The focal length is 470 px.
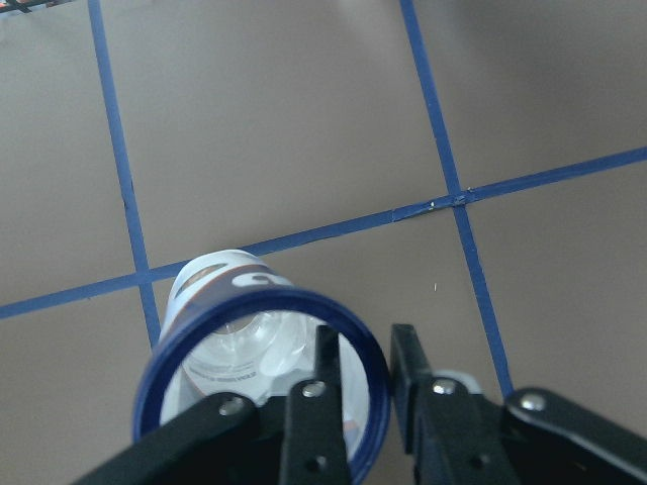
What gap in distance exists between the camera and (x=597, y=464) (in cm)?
8.9

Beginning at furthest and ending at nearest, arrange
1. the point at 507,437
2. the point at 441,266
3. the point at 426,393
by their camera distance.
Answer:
the point at 441,266, the point at 426,393, the point at 507,437

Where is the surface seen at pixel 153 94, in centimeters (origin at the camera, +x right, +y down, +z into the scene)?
(-14.2, -11.6, 37.5)

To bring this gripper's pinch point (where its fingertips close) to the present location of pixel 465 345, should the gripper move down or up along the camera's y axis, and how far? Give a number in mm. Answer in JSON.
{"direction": "down", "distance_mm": 37}

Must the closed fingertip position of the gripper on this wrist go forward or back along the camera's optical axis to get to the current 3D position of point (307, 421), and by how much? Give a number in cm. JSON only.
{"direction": "back", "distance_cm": 6.0}

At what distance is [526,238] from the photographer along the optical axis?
0.351 metres

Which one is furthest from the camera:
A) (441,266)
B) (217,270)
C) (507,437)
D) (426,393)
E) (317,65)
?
(317,65)

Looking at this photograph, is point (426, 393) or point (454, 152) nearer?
point (426, 393)

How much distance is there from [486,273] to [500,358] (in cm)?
6.2

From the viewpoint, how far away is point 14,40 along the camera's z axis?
386 millimetres

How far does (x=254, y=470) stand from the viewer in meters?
0.080

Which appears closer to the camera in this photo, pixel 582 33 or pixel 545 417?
pixel 545 417

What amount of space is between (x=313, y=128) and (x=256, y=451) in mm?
309

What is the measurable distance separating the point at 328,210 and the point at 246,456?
0.868ft

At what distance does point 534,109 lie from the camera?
363mm

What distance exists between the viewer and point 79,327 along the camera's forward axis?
0.353 m

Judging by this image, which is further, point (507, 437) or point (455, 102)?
point (455, 102)

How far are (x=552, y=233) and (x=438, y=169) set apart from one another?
0.318 feet

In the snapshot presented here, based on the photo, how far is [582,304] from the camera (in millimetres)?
344

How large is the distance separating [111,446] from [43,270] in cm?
14.1

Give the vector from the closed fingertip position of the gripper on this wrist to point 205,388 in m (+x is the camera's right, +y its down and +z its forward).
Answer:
(-0.064, 0.023, 0.037)

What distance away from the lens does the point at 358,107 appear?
36.8cm

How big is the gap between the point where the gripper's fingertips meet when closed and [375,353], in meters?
0.004

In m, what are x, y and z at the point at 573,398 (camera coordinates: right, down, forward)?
(0.172, 0.113, 0.336)

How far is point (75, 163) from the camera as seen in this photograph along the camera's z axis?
0.370m

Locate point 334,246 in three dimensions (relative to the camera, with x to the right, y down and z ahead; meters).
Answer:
(0.002, 0.004, 0.355)

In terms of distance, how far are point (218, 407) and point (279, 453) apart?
0.095 ft
